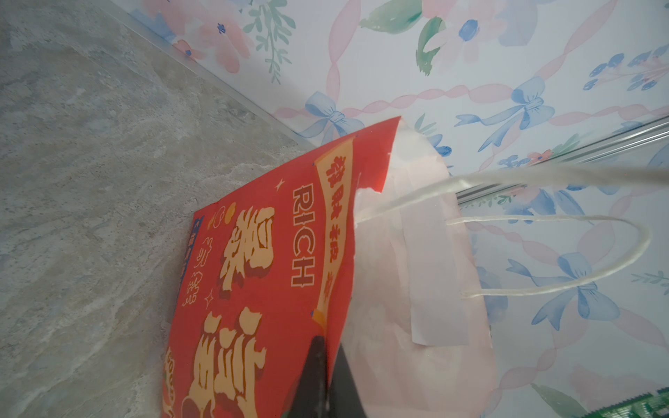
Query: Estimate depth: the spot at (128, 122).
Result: 0.275 metres
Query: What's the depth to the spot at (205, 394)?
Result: 0.143 metres
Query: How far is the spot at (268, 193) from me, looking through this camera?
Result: 0.151 metres
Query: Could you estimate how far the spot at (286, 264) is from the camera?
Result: 0.111 metres
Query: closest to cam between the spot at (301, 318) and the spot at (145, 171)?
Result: the spot at (301, 318)
